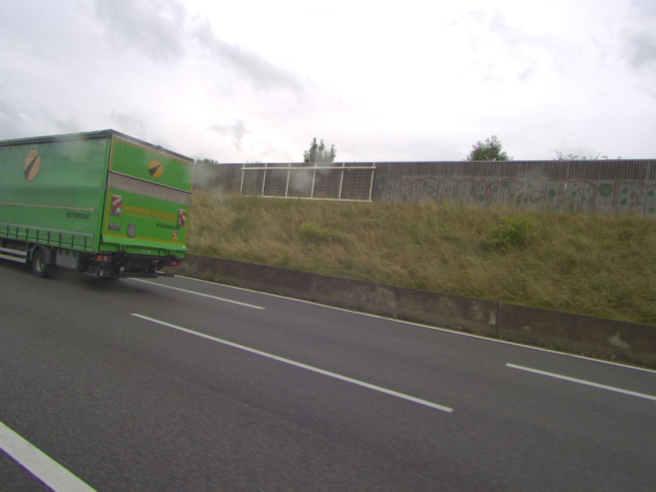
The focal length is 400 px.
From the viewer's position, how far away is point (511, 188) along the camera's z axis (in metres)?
20.6

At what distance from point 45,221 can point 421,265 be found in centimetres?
1296

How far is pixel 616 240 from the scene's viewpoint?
15689 mm

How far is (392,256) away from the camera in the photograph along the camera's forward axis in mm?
17789

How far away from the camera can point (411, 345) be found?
8.36 meters

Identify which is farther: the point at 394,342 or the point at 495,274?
the point at 495,274

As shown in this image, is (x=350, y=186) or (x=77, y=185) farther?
(x=350, y=186)

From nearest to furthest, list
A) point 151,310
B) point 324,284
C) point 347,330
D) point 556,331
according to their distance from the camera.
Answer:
point 151,310
point 347,330
point 556,331
point 324,284

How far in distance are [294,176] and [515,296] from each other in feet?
55.4

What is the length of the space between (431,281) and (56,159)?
1278 cm

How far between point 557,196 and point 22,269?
21.8m

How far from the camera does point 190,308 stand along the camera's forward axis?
9302 millimetres

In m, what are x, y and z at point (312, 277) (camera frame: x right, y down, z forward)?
(-0.57, 1.11, 14.59)

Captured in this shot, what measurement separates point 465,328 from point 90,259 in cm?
1017

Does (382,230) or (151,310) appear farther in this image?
(382,230)

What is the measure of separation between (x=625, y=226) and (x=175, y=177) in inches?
668

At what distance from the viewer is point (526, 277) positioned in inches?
584

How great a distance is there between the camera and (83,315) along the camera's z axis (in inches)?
274

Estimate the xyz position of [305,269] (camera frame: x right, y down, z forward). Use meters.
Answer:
(-1.01, 1.04, 18.05)

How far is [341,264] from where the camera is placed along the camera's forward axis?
17.9 meters

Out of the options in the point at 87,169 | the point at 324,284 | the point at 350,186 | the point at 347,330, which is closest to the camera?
the point at 347,330

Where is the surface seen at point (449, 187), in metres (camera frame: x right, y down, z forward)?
(6.57, -3.04, 22.10)

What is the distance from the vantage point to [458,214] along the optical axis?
62.1 feet
